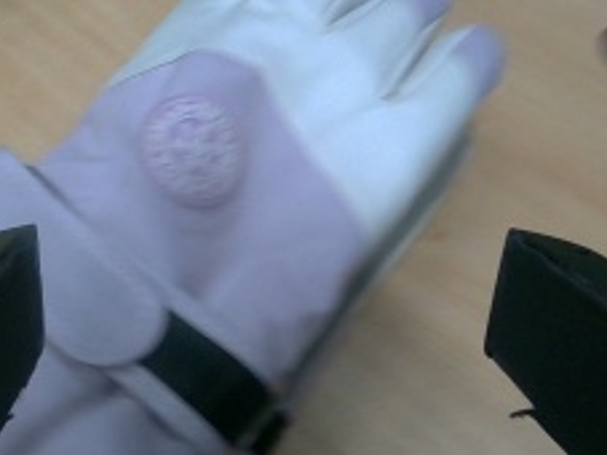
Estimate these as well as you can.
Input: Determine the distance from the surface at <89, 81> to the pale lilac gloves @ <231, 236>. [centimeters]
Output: Approximately 14.4 centimeters.
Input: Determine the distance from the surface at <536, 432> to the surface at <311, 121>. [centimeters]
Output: Approximately 12.7 centimeters.
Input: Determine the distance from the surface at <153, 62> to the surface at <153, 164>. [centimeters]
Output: Approximately 3.9 centimeters.
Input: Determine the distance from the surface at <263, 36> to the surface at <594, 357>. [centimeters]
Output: Approximately 13.3 centimeters.
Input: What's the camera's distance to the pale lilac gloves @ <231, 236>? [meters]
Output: Approximately 0.154 meters.
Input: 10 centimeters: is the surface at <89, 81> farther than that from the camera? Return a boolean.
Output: True
